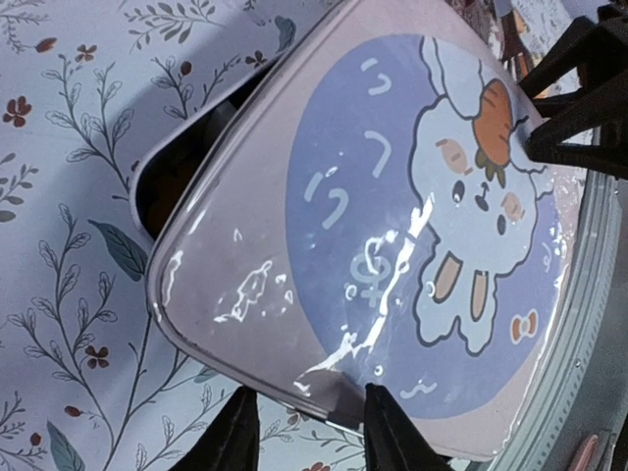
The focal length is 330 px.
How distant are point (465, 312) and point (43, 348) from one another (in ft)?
0.601

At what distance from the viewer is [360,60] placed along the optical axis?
10.5 cm

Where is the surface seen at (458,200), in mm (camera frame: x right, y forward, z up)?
(58, 122, 12)

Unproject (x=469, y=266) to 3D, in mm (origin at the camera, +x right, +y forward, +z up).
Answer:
(63, 122, -14)

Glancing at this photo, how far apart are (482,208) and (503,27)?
23.3 centimetres

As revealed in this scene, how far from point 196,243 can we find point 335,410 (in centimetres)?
6.5

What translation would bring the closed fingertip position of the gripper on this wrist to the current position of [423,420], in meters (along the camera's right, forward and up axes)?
(0.041, 0.012, -0.019)

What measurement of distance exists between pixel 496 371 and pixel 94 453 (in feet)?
0.634

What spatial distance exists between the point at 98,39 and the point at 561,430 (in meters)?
0.542

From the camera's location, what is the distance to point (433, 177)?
117mm

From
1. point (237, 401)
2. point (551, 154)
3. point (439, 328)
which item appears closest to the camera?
point (237, 401)

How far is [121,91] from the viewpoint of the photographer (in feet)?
0.438

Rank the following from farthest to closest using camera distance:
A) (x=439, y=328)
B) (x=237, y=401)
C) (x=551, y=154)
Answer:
(x=551, y=154) → (x=439, y=328) → (x=237, y=401)

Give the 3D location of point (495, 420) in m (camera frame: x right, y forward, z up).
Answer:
(0.085, 0.121, -0.087)

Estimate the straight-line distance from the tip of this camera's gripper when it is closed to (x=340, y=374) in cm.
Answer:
1.2

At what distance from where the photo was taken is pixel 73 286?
4.75 inches

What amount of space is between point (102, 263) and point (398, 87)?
141 mm

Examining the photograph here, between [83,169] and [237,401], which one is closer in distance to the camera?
[237,401]

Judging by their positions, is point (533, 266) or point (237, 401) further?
point (533, 266)

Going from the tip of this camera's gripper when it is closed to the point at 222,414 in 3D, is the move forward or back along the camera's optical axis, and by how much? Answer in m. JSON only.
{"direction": "back", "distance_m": 0.020}

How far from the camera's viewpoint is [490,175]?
0.132 meters

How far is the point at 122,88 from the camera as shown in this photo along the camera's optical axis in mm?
134

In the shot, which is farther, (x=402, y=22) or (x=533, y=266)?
(x=533, y=266)

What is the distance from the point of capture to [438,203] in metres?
0.117

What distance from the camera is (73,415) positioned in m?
0.113

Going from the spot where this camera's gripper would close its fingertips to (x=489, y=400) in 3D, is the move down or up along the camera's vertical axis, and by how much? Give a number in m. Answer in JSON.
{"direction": "down", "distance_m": 0.023}

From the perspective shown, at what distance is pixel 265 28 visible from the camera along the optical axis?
165 mm
